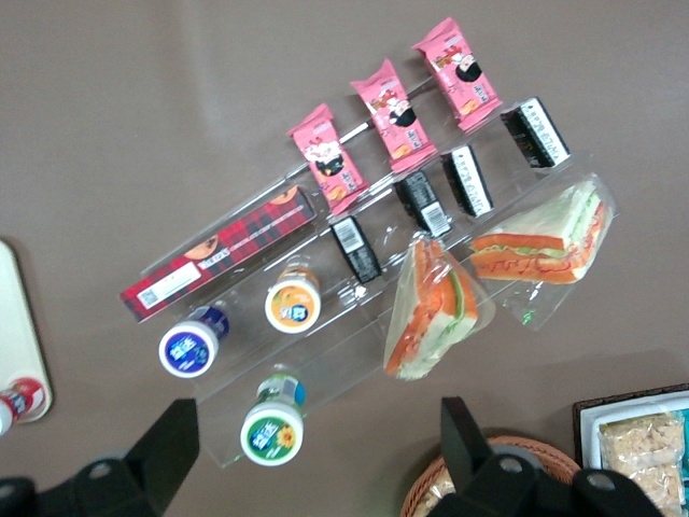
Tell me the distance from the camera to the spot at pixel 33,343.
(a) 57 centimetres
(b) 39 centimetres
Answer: a
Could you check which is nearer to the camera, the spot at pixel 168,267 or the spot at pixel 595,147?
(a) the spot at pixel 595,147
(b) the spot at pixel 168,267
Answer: b
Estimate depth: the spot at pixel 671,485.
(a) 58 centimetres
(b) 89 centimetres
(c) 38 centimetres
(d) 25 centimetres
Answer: a
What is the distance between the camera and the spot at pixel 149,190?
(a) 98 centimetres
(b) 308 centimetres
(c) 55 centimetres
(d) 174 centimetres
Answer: c
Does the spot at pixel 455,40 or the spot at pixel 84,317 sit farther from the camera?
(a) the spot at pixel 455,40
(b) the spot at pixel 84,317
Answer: b
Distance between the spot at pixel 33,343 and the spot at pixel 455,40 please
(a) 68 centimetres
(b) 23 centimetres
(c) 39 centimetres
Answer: a
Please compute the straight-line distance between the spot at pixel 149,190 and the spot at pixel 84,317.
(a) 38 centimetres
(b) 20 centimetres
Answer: b
